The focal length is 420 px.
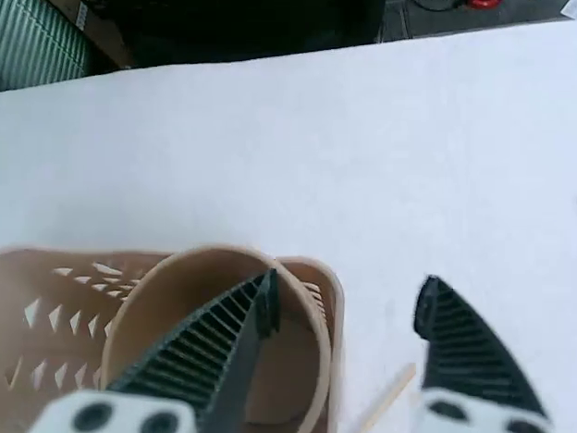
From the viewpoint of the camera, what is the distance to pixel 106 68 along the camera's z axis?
1.23 metres

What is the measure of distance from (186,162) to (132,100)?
0.09 metres

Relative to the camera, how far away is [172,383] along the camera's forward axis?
87 mm

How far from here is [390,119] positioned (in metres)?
0.34

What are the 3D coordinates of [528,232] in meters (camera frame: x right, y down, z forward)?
(0.173, 0.012, 0.297)

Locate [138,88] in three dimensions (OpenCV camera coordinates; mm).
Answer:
(-138, -118, 387)

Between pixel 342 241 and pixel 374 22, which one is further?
pixel 374 22

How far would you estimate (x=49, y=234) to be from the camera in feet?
1.17

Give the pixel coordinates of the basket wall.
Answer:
[332, 299]

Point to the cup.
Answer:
(171, 299)

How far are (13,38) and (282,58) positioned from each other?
3.010 feet

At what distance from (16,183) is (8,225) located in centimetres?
3.8

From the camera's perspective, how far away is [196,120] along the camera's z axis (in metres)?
0.37

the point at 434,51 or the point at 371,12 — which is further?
the point at 371,12

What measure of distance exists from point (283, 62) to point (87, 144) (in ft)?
0.62

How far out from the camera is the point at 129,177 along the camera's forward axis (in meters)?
0.36

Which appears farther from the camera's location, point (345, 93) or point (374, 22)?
point (374, 22)

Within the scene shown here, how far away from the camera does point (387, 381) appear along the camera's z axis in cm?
28.3

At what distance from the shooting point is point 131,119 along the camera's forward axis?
0.38 m
